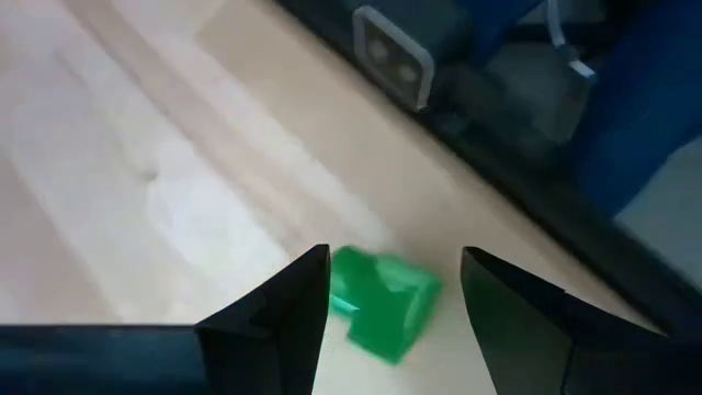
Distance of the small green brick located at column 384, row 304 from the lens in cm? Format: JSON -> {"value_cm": 11.4}
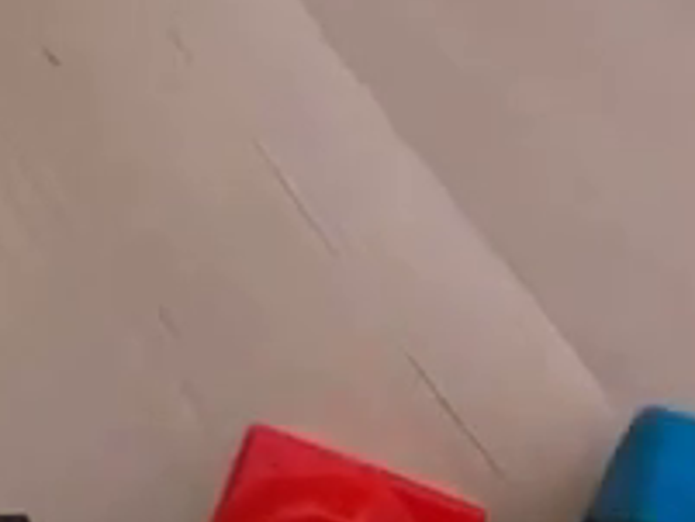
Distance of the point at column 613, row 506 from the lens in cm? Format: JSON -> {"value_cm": 12.1}
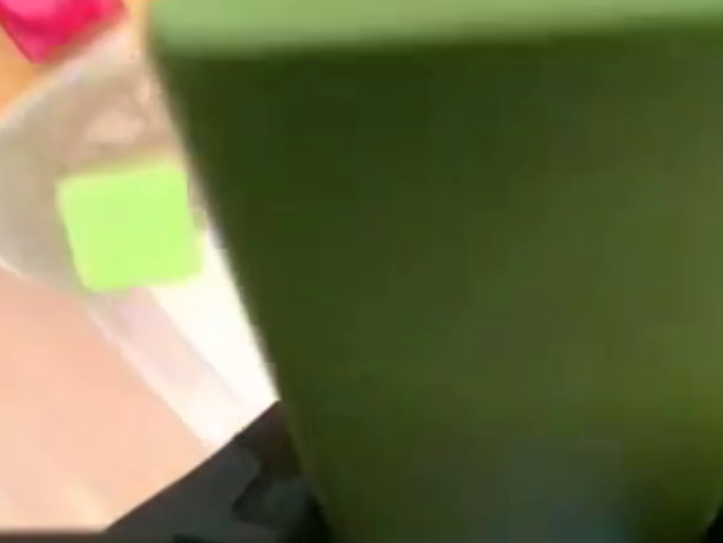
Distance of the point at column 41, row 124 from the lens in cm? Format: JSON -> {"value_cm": 18.0}
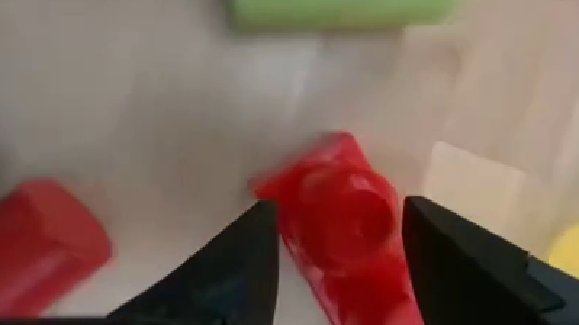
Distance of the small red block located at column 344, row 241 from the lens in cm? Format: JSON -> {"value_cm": 12.0}
